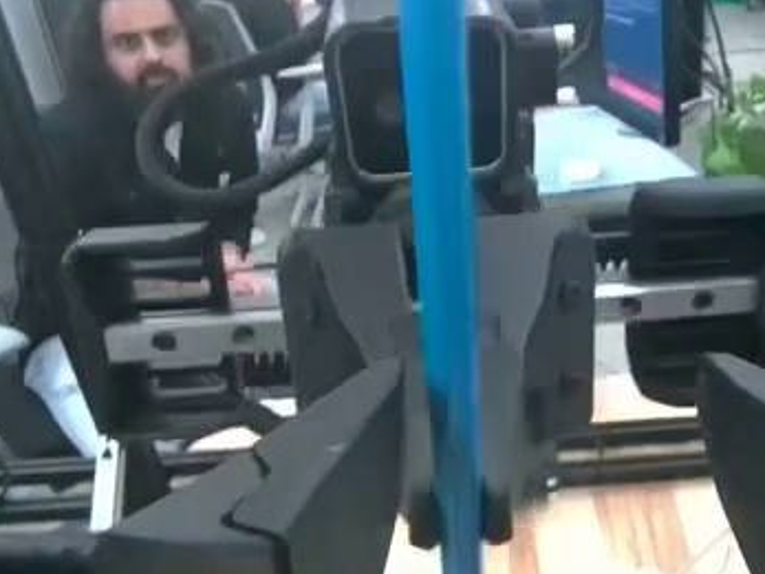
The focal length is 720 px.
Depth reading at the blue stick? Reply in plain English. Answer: Measured from the camera, the blue stick is 10.7 centimetres away.
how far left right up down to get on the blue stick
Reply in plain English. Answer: For a straight-on approach to the blue stick, shift the end effector 1.5 centimetres left and 0.4 centimetres down.
